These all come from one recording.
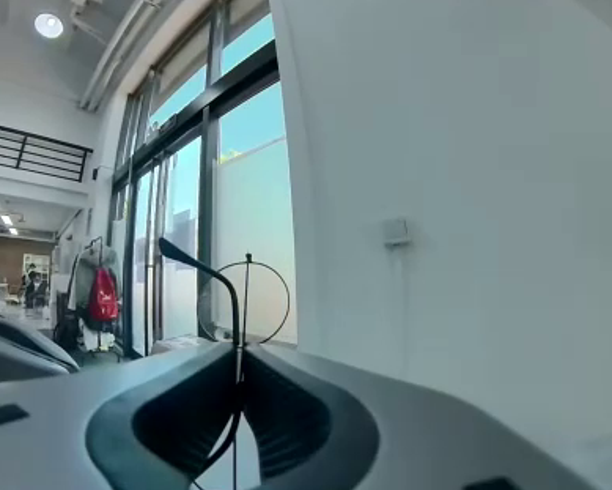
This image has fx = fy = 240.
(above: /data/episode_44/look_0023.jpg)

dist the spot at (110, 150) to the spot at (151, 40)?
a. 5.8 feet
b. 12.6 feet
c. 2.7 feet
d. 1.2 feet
a
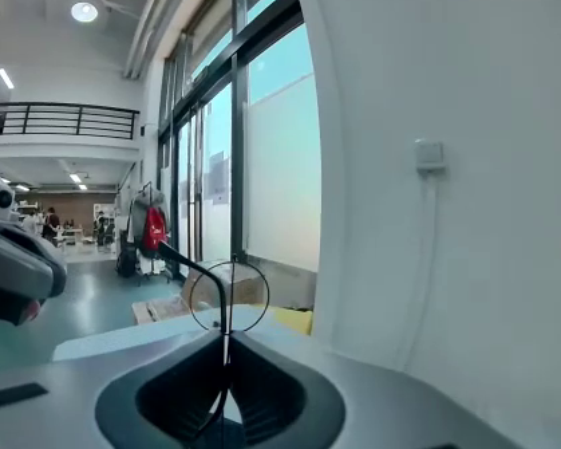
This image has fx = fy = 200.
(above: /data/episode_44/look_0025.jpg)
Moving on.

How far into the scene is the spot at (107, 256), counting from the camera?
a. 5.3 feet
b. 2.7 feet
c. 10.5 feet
c
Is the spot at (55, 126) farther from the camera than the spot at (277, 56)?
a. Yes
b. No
a
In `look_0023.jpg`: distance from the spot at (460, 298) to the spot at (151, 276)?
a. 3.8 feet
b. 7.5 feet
b
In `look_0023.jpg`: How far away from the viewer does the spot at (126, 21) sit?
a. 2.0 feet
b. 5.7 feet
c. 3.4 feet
b
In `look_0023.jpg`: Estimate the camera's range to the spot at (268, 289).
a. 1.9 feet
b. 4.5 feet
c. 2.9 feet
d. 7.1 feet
b
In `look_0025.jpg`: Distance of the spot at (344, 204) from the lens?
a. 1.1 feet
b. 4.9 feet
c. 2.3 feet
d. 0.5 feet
c
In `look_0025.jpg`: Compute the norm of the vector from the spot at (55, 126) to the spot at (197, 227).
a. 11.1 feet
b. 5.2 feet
a
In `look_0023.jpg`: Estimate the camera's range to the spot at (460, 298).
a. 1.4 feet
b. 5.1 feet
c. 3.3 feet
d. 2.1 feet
d
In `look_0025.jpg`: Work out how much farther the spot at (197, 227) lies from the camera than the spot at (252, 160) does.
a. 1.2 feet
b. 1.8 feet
b
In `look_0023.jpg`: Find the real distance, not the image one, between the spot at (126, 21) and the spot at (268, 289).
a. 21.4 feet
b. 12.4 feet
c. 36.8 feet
b
